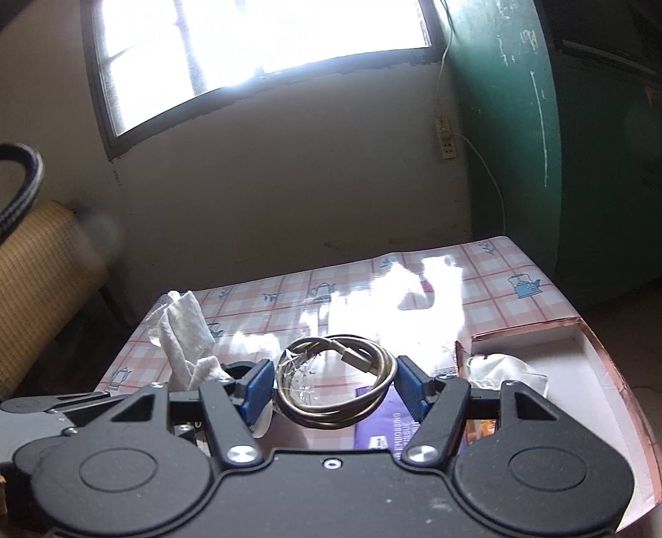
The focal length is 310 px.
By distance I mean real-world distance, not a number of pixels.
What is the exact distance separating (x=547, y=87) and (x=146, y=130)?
4.283 ft

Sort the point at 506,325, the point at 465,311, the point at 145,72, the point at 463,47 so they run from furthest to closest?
the point at 145,72 → the point at 463,47 → the point at 465,311 → the point at 506,325

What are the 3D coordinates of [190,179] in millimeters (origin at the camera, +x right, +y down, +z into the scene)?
(-543, -427, 1035)

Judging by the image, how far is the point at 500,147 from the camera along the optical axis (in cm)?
75.9

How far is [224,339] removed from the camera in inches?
20.52

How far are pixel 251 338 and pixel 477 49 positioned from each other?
994mm

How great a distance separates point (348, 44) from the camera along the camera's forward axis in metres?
0.860

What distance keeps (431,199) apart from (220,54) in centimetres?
100.4

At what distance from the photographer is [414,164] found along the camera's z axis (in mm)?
1048

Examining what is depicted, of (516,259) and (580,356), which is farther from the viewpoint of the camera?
(516,259)

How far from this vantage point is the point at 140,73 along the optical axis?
0.831m

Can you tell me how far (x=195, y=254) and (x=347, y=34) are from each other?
1072 mm

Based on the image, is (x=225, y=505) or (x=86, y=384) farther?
(x=86, y=384)

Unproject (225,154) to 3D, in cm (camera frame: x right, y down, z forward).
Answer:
(-39.5, -50.4, 100.2)

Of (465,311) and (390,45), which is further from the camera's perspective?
(390,45)

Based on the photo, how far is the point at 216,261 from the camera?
3.981 ft

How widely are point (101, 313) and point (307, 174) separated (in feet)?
3.980

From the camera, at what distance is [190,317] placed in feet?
0.616

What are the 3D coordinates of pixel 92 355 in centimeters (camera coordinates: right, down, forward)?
(-124.7, 33.3, 121.4)

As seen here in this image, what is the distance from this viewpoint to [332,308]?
52.5 cm

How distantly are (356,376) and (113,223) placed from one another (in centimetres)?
128.1

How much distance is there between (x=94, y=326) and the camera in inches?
50.64

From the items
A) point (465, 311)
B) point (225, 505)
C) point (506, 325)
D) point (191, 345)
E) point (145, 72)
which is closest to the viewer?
point (225, 505)
